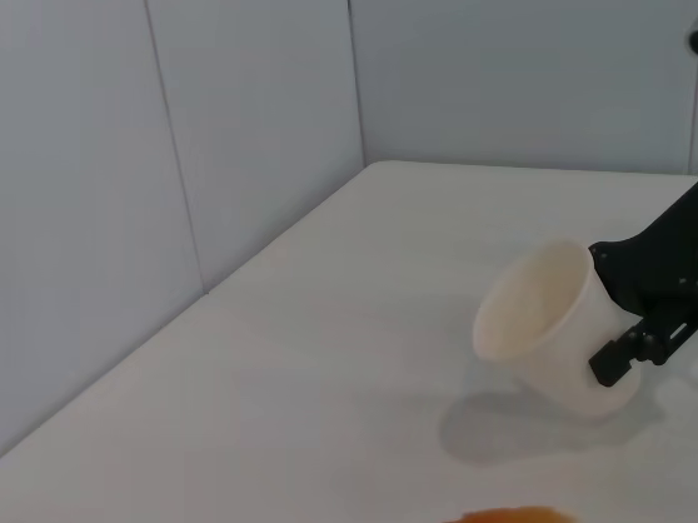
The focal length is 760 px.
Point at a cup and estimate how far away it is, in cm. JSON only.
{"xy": [520, 335], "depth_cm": 44.5}
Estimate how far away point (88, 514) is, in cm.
42.2
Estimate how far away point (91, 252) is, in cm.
53.5
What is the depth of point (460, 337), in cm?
57.4
